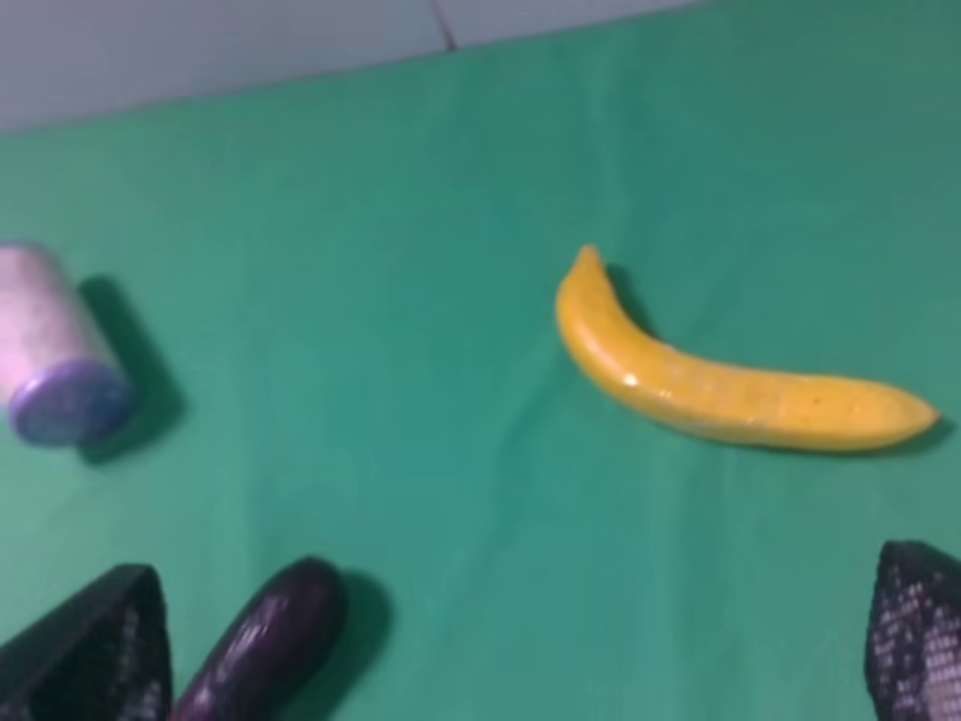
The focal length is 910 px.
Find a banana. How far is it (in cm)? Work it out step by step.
Position in the image: (718, 401)
Opposite edges: (556, 302), (872, 448)
Size in pixels = sqrt((872 - 556)^2 + (448 - 302)^2) = 348 px
Physical size: about 15.9 cm
Depth = focal length * physical size / size in pixels = 910 * 15.9 / 348 = 41.6 cm
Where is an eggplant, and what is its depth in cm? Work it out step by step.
Position in the image: (286, 631)
Opposite edges: (230, 625), (304, 683)
Size in pixels = sqrt((304 - 230)^2 + (683 - 625)^2) = 94 px
Physical size: about 4.1 cm
Depth = focal length * physical size / size in pixels = 910 * 4.1 / 94 = 39.7 cm
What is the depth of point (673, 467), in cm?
43.7
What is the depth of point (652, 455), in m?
0.442
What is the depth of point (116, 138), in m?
0.597
